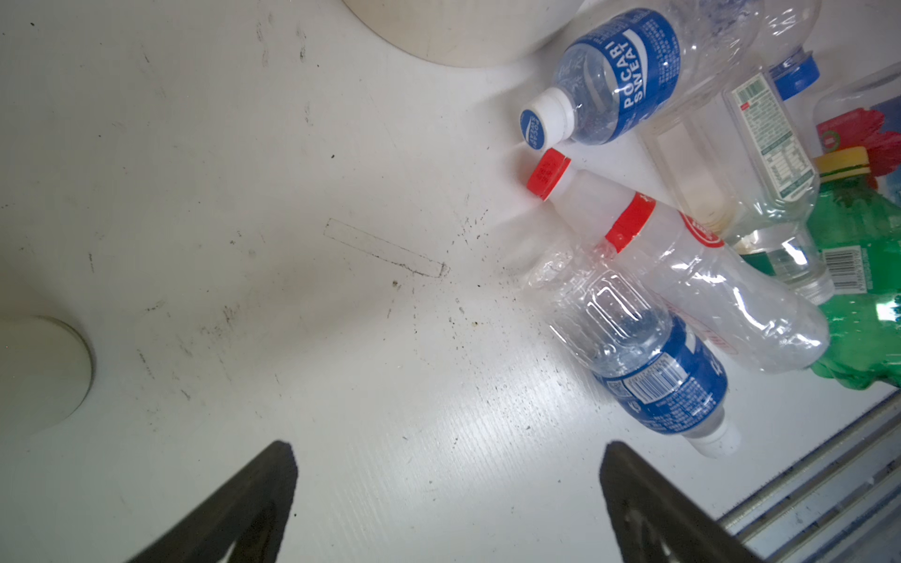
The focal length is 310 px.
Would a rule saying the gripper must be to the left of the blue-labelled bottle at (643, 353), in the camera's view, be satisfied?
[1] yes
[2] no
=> 1
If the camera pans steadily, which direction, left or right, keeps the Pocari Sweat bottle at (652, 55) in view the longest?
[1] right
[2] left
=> 1
